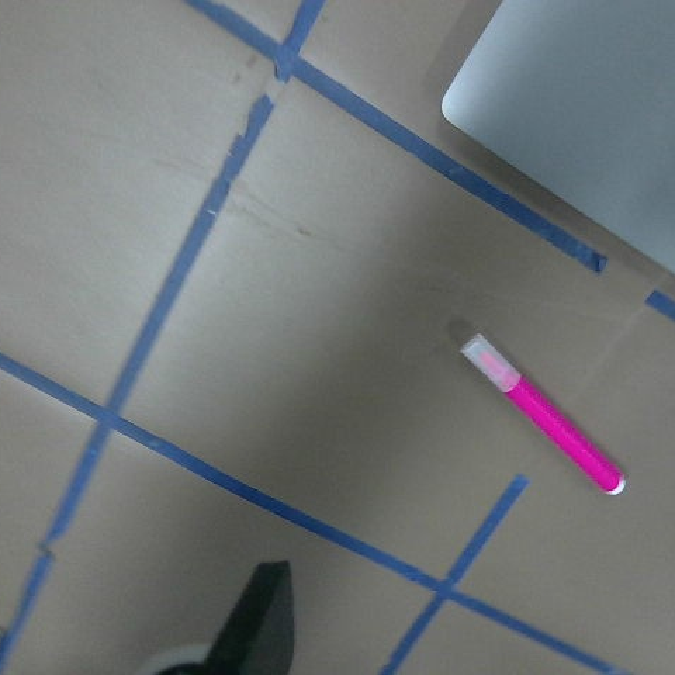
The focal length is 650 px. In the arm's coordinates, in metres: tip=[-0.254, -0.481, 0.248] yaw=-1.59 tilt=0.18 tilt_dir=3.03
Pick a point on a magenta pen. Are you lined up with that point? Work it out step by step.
Magenta pen: at (477, 350)
Where the gripper would land: (458, 318)
Offset right in the image ~ 0.011 m
Offset up in the image ~ -0.018 m
Image right, in the arm's axes = (cos(yaw), sin(yaw)) = (cos(-1.59), sin(-1.59)) = (-0.019, -1.000)
Image up, in the arm's axes = (-sin(yaw), cos(yaw)) = (1.000, -0.019)
Move = offset right * image right + offset up * image up = 0.011 * (-0.019, -1.000) + (-0.018) * (1.000, -0.019) = (-0.018, -0.011) m
Target = tip + move = (-0.254, -0.481) + (-0.018, -0.011) = (-0.272, -0.492) m
Length of the move = sqrt((-0.018)**2 + (-0.011)**2) = 0.021 m
Lined up (within 0.02 m)? 0.021 >= 0.02, so no
